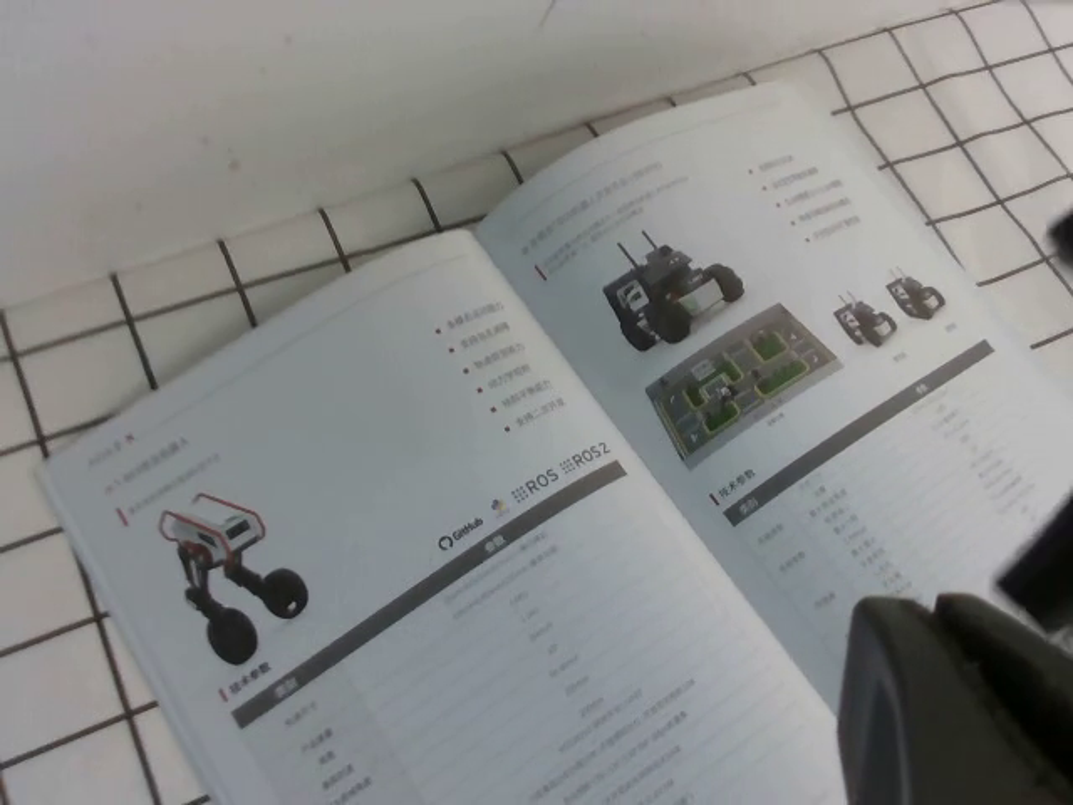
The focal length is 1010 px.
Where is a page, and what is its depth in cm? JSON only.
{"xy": [798, 361], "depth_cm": 44.8}
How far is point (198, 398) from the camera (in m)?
0.425
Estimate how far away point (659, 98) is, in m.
0.536
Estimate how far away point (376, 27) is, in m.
0.390
